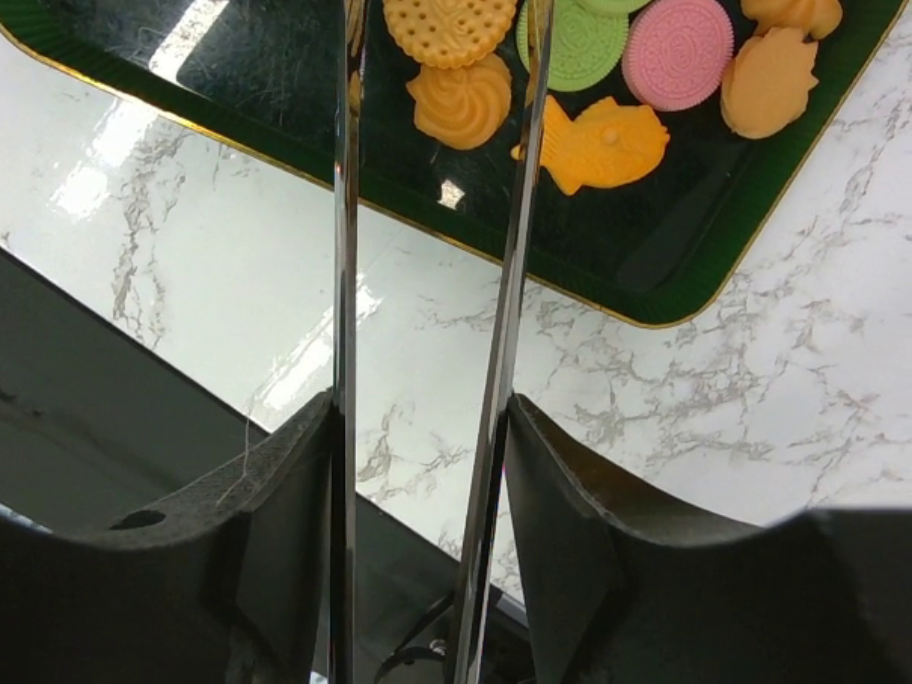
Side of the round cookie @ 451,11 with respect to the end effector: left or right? right
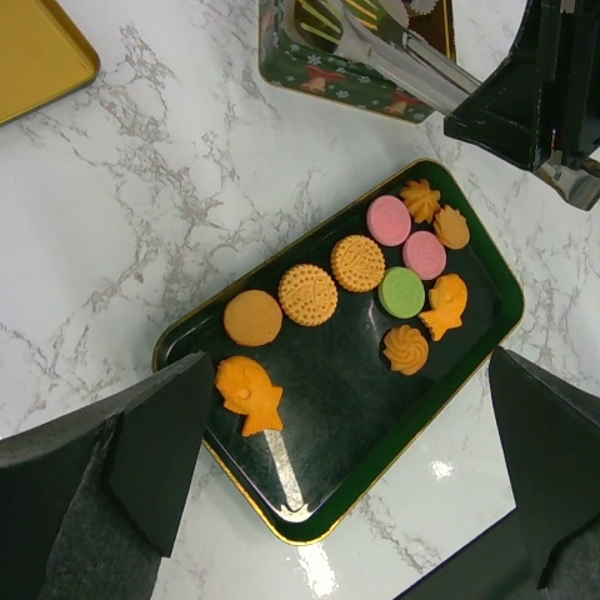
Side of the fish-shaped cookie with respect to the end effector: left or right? left
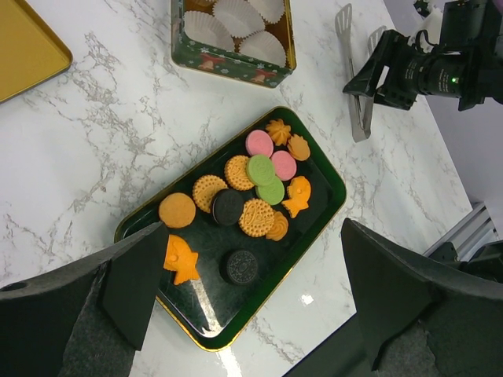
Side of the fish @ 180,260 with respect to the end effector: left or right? left
